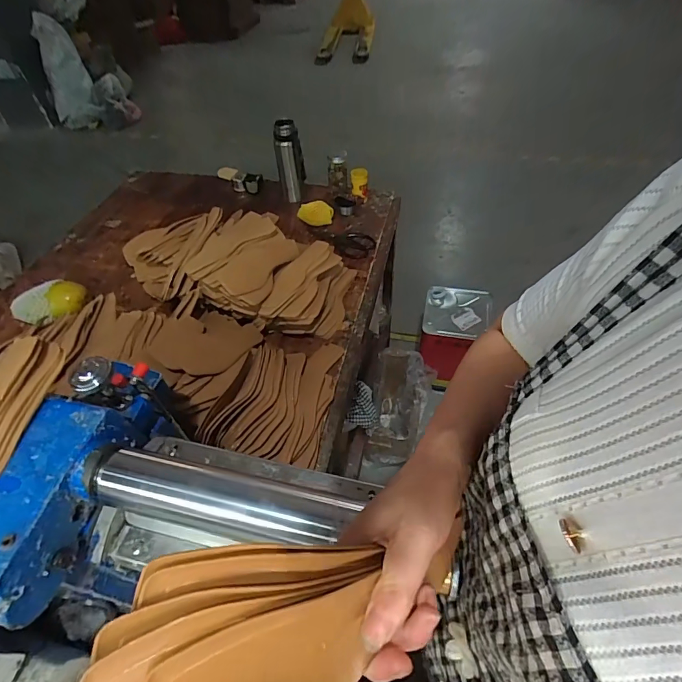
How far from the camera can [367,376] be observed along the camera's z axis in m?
1.454

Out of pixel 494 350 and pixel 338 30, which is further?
pixel 338 30

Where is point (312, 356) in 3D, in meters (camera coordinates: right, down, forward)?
(-0.057, 0.031, 0.824)

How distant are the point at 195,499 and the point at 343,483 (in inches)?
5.78

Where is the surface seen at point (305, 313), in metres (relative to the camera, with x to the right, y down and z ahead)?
(-0.072, -0.055, 0.818)

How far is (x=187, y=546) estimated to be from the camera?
0.403m

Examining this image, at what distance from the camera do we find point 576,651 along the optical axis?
190 millimetres

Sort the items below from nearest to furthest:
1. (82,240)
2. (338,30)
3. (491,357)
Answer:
(491,357) < (82,240) < (338,30)

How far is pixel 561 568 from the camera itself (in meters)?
0.212

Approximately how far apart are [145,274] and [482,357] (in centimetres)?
87.4

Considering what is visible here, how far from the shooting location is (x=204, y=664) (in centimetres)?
20.3

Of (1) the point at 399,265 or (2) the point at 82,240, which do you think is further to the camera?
(1) the point at 399,265

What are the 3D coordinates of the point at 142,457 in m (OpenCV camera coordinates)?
(-0.186, 0.109, 0.384)

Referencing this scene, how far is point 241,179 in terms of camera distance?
4.069 ft

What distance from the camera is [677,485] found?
0.564 ft

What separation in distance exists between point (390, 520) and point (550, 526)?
0.088 m

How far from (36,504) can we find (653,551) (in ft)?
1.399

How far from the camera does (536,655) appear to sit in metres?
0.210

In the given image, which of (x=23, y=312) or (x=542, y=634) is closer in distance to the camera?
(x=542, y=634)

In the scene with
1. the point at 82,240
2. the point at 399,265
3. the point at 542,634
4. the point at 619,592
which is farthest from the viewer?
the point at 399,265

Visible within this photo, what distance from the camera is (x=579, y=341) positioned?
0.812 feet

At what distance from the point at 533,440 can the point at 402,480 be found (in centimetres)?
8.4

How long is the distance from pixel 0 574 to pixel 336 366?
584mm
